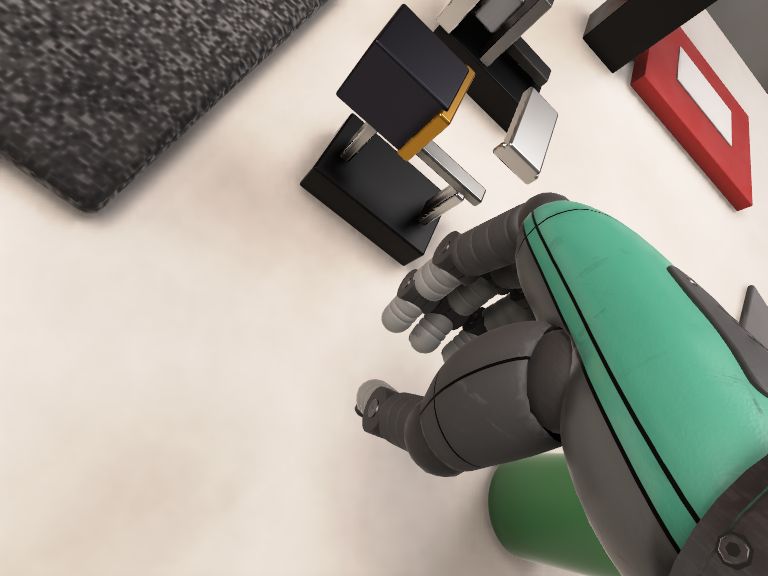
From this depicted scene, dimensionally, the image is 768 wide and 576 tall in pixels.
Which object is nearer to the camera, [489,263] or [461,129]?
[489,263]

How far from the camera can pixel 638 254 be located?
0.336 feet

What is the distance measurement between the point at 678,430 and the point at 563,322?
0.105 feet

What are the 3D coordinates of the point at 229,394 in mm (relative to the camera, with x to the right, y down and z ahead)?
(-88, 61, 264)

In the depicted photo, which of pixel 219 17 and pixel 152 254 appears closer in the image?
pixel 152 254

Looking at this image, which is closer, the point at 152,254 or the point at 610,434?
the point at 610,434

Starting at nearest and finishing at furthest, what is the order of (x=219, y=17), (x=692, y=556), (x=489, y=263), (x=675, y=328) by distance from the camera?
(x=692, y=556) < (x=675, y=328) < (x=489, y=263) < (x=219, y=17)

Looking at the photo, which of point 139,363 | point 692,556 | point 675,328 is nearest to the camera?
point 692,556

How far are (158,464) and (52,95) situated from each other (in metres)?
0.20

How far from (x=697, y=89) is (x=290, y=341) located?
32.22 inches

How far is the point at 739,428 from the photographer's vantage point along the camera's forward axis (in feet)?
0.22

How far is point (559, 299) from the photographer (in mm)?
101

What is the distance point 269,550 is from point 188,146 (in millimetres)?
244

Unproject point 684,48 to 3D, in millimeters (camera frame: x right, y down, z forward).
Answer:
(512, -408, 786)

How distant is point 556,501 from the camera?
11.35 inches

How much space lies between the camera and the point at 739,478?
6.1 centimetres

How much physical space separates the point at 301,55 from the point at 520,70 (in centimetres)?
23.3

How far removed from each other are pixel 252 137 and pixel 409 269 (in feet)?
0.49

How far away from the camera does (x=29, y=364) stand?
0.720ft

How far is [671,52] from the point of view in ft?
2.45

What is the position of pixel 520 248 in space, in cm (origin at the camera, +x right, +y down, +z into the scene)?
(3.7, -1.1, 12.4)

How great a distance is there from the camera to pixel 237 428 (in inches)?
10.27

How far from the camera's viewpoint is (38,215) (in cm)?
23.8
